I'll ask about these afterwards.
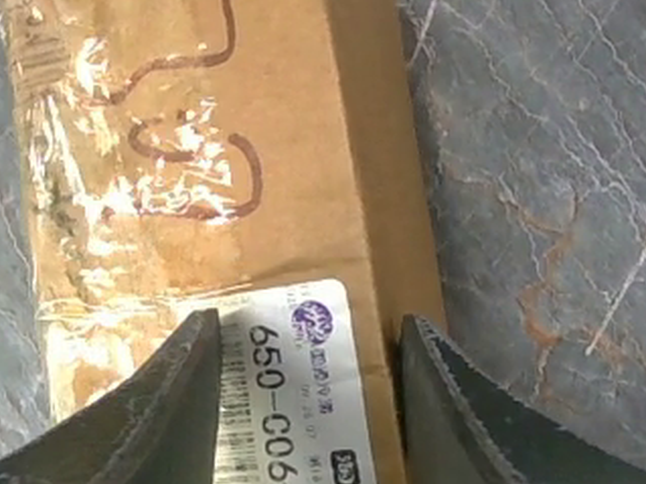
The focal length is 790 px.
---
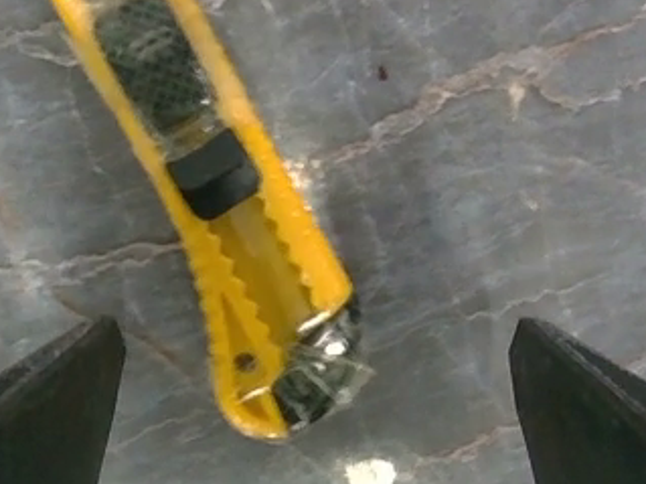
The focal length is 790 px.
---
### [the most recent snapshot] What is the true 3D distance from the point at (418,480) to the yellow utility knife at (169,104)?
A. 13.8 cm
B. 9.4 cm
B

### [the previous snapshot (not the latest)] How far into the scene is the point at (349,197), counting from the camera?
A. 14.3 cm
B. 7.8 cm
A

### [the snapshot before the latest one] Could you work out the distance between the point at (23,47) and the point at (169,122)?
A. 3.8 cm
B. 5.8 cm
A

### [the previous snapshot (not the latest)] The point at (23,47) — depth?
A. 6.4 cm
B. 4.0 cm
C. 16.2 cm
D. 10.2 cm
C

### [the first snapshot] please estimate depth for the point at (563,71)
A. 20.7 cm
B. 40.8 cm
A

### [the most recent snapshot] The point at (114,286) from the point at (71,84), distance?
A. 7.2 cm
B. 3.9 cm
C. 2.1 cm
B

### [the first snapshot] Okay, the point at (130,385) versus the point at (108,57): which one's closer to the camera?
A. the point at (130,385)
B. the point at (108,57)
A

